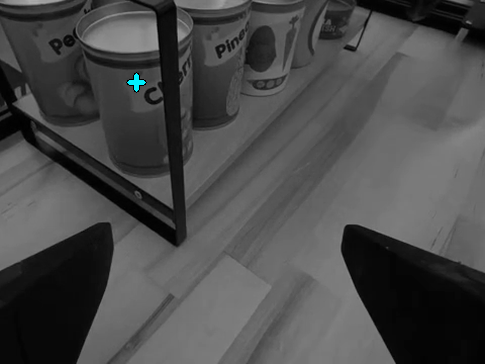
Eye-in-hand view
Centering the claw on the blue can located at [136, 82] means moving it five centimetres left and five centimetres up.
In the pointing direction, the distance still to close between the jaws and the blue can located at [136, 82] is ten centimetres.
